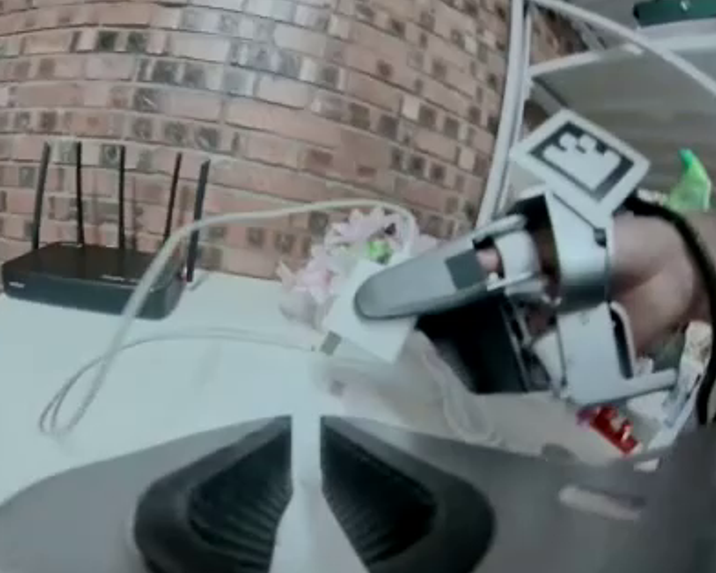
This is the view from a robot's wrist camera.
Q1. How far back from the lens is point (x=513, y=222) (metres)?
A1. 0.149 metres

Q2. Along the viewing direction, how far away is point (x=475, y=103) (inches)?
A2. 24.5 inches

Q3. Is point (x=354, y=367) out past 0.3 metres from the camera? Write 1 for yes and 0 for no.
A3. 1

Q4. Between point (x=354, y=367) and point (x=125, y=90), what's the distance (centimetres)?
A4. 64.1 centimetres

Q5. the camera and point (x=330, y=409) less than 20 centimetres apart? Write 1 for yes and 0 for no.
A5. 0

